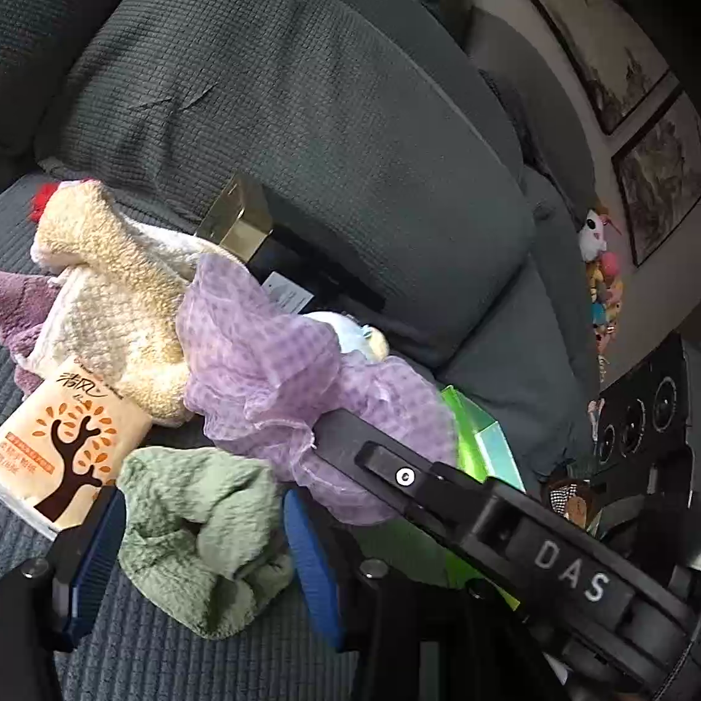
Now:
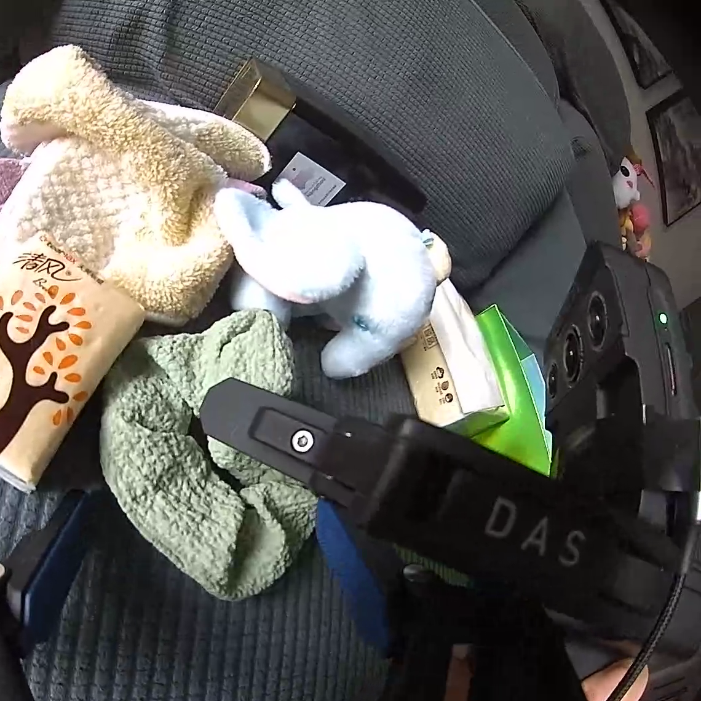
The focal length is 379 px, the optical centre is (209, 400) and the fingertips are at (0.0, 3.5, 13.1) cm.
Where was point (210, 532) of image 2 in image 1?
[191, 590]
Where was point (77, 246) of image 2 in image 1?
[98, 364]
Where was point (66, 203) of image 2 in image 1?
[89, 326]
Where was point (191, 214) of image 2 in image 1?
[185, 339]
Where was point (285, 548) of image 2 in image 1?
[253, 602]
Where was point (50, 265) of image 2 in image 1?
[84, 384]
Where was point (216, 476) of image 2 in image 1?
[197, 554]
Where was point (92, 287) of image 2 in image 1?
[115, 402]
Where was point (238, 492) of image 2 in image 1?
[213, 564]
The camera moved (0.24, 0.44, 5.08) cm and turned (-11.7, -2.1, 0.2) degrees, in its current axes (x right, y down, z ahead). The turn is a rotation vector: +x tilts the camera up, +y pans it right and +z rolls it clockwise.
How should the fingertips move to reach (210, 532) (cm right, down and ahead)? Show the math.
In image 1: (191, 590)
Lens distortion: too large to triangulate
Depth by eye ~ 11.6 cm
Right of the camera ~ 0.0 cm
Down from the camera ~ 4.2 cm
From the fingertips = (right, down, depth) - fingertips = (0.0, 4.2, 11.6) - (0.0, 3.5, 13.1) = (0.0, 0.7, -1.5) cm
Is that point where the fingertips would close? yes
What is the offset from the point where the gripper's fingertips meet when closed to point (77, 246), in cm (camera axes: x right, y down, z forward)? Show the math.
In image 1: (98, 364)
Lens distortion: too large to triangulate
Depth by eye ~ 13.9 cm
Right of the camera ~ -5.4 cm
Down from the camera ~ -6.3 cm
From the fingertips = (right, down, depth) - fingertips = (-5.4, -6.3, 13.9) - (0.0, 3.5, 13.1) = (-5.4, -9.8, 0.8) cm
Is that point where the fingertips would close? no
